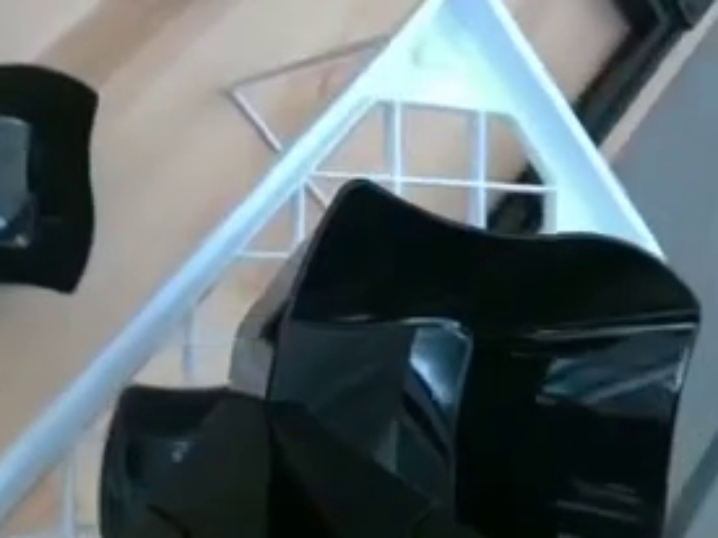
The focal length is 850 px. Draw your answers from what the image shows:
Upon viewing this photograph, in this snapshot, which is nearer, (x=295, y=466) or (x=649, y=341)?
(x=295, y=466)

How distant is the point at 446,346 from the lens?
145 millimetres

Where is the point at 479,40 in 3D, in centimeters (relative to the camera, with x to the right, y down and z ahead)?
(3.8, -7.5, 29.1)

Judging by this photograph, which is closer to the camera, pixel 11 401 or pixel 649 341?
pixel 649 341

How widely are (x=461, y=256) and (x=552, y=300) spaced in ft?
0.055

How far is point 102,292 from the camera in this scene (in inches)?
14.52

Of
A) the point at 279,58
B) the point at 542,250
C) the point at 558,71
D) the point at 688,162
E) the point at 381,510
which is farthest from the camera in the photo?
the point at 688,162

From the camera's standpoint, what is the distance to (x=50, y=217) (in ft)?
1.053

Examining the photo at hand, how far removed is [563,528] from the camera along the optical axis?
15.0 cm

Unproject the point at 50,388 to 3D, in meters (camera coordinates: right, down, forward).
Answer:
(-0.136, 0.053, 0.354)

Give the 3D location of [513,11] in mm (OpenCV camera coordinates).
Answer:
(87, -151, 526)

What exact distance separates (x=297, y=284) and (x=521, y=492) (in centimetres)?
5.4

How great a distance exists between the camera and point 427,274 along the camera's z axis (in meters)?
0.144

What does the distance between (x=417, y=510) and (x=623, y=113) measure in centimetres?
52.1

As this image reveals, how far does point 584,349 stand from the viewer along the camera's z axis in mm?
149

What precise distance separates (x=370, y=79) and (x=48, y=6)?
16.9 cm

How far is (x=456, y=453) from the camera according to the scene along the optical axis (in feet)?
0.473

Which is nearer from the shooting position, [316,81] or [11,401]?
[11,401]

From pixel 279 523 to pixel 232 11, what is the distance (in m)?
0.360

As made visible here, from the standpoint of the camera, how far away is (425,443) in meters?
0.139

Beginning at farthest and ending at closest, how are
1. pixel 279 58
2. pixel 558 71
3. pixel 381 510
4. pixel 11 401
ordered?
pixel 558 71 > pixel 279 58 > pixel 11 401 > pixel 381 510

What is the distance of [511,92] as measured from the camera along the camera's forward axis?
0.302 meters
